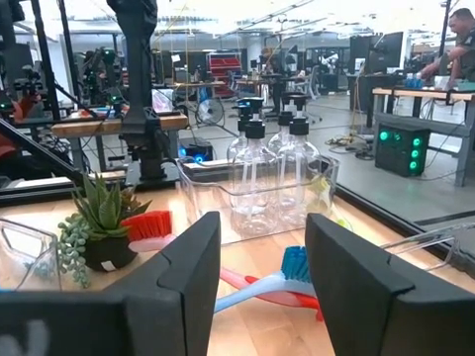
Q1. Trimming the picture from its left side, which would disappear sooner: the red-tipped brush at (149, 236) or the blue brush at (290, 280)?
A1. the red-tipped brush

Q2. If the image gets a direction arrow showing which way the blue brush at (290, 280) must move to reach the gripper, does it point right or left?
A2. left

